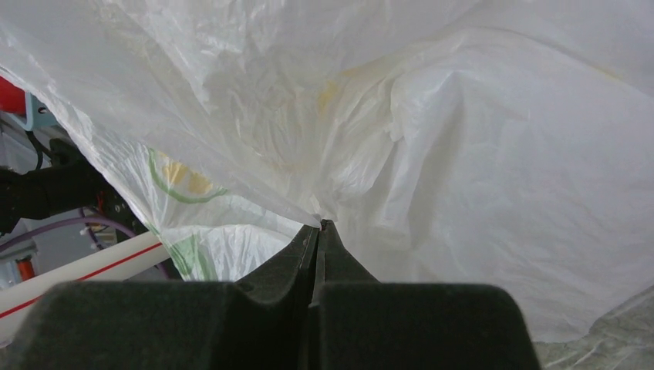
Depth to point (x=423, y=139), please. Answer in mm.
212

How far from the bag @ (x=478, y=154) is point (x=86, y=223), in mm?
569

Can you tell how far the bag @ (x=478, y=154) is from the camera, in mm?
209

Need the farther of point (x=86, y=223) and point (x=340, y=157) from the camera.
point (x=86, y=223)

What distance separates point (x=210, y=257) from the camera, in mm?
221

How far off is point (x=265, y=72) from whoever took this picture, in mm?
223

